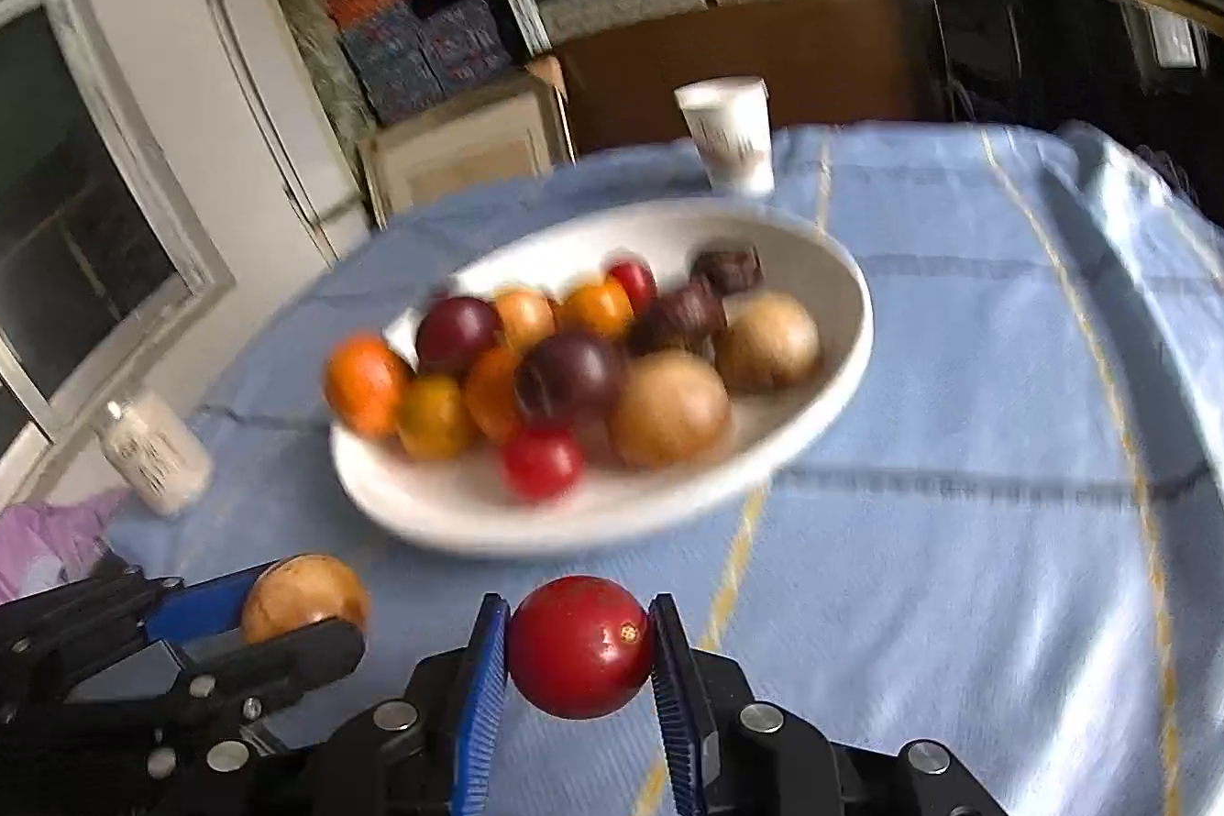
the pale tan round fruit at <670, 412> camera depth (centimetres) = 19
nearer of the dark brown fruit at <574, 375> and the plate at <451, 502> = dark brown fruit
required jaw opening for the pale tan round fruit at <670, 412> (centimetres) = 4
